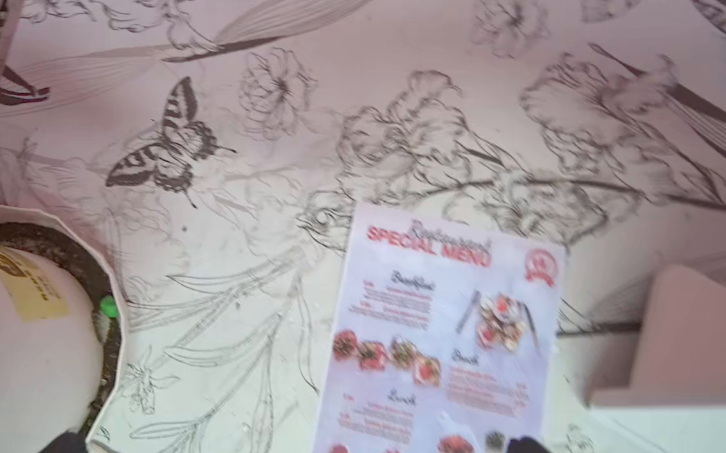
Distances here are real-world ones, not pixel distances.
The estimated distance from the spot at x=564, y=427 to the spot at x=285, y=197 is 9 in.
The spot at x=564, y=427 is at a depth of 12 in.
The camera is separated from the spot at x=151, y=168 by 11 in.
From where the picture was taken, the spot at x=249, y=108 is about 12 in away.
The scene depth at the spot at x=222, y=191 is 11 in.
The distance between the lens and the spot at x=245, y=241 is 11 in.
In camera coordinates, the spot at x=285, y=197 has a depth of 11 in.
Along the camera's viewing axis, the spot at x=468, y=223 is 12 in out.
